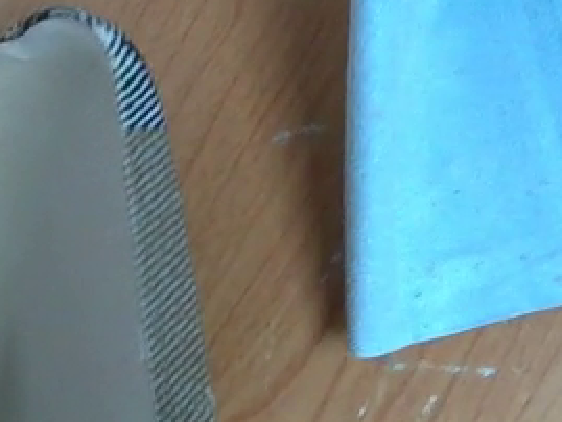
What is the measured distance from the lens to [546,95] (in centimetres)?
17.2

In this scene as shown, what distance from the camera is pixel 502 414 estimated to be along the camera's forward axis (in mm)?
164

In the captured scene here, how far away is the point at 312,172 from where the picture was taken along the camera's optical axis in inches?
6.78

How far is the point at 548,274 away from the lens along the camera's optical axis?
16.7cm

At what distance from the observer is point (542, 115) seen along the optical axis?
17.1cm

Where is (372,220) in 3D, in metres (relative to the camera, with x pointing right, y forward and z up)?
(0.017, 0.157, -0.002)

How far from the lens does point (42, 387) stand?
14.9 centimetres

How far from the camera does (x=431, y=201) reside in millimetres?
164

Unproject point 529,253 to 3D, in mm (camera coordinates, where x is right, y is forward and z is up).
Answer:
(50, 167, -9)

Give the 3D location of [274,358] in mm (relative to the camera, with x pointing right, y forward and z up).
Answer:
(-1, 165, -30)

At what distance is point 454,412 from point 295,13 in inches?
3.54

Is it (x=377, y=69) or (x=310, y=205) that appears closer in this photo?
(x=377, y=69)

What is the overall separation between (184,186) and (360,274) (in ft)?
0.14

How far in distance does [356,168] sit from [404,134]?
0.48 inches

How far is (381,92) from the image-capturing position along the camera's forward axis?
0.15 meters

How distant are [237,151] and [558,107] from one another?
0.220ft

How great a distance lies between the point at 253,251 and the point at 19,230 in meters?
0.05

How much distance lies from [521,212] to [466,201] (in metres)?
0.01

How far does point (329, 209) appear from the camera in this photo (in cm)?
17.1
